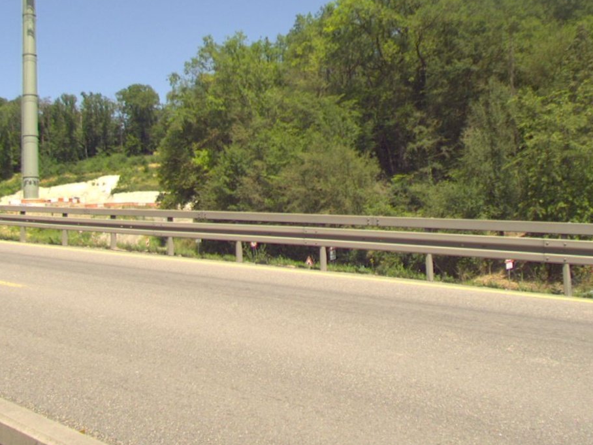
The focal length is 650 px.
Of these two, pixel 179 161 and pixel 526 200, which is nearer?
pixel 526 200

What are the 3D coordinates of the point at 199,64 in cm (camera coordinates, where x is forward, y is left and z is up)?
(7482, 1146, 1806)

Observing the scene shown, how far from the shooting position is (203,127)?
78385 mm

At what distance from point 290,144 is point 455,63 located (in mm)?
14621

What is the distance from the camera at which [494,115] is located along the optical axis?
149 feet

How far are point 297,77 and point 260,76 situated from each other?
5.42 m

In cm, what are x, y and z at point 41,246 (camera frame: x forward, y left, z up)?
(1620, 649, -59)

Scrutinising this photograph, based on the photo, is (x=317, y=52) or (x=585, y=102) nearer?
(x=585, y=102)

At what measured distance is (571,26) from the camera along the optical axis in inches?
1967

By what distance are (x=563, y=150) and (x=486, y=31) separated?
1447cm

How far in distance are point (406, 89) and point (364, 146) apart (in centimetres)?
665

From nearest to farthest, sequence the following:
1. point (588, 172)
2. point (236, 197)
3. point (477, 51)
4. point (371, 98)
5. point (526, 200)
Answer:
point (588, 172)
point (526, 200)
point (477, 51)
point (236, 197)
point (371, 98)

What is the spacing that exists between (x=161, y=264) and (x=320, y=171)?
36282mm

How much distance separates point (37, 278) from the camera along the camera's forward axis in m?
10.3

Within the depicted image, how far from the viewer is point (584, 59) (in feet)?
146

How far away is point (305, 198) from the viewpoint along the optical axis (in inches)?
1919

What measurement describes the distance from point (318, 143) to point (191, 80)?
30.4 metres

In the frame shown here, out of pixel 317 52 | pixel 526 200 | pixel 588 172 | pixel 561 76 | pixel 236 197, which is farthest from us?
pixel 317 52

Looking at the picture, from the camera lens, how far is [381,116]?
6450cm

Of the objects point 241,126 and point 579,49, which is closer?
point 579,49

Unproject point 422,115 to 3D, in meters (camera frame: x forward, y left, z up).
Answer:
(55.73, -10.60, 8.88)

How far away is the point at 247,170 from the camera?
194ft

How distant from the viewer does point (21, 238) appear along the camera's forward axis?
61.9ft
